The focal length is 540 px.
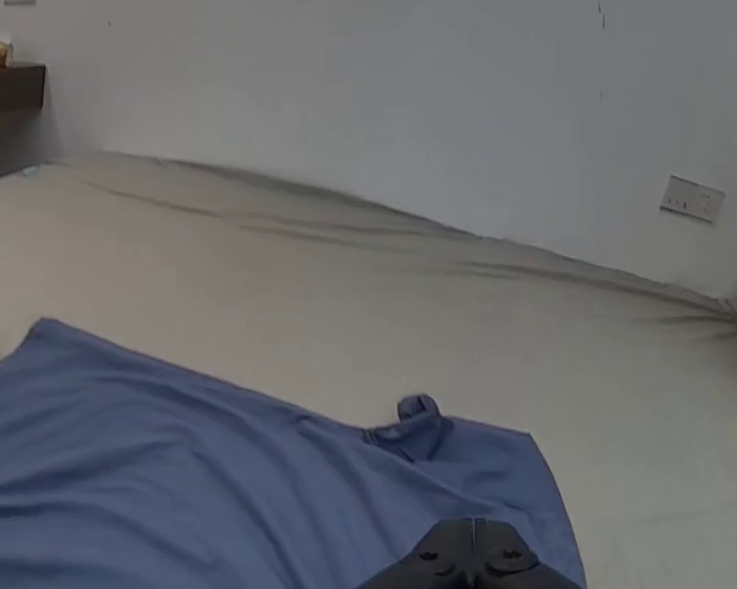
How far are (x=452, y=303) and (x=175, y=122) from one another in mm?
1010

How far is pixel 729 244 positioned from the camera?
124.7 cm

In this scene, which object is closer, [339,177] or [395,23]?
[395,23]

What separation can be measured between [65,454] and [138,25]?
1344 millimetres

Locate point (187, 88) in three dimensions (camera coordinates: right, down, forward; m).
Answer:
(-0.532, -0.573, 1.410)

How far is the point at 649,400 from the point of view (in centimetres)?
74.6

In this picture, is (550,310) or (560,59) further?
(560,59)

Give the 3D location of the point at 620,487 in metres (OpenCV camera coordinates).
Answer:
(0.292, 0.233, 0.557)

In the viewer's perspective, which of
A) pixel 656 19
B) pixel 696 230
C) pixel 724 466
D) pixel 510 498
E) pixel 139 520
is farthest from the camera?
pixel 696 230

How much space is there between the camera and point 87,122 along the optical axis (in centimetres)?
151.0

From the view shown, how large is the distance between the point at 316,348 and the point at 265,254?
12.98 inches

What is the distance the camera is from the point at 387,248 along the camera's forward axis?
115.4 centimetres

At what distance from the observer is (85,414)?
53.6 centimetres

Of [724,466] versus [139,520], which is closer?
[139,520]

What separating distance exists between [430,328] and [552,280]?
0.452 m

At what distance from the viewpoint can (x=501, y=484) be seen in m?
0.539

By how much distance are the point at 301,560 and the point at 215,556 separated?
0.074 m

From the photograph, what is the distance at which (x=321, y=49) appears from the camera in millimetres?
1302

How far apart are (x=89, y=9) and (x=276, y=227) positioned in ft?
3.339

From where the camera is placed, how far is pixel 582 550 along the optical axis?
463mm

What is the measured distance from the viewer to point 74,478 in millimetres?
454

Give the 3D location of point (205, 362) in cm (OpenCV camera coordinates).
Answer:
(-21.0, 8.5, 66.8)

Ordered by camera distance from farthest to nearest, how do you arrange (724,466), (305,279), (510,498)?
(305,279), (724,466), (510,498)
